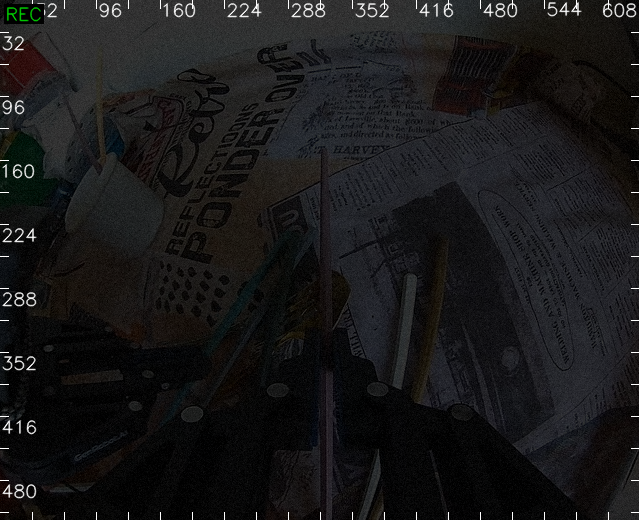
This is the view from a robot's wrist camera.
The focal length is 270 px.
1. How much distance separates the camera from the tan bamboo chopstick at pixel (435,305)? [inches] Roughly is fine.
5 in
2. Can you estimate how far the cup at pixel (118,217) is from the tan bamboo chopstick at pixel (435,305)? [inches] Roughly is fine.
11 in
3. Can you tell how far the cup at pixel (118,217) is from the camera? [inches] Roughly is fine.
8 in
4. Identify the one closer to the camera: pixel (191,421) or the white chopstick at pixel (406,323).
pixel (191,421)
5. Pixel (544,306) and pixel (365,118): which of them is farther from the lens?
pixel (365,118)
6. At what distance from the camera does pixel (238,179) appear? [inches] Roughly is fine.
9 in
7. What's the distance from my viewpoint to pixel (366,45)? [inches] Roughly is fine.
8 in
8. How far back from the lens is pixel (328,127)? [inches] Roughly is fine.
9 in
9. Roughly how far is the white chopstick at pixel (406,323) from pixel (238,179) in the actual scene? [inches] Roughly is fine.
8 in
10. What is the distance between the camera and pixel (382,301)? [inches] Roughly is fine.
6 in
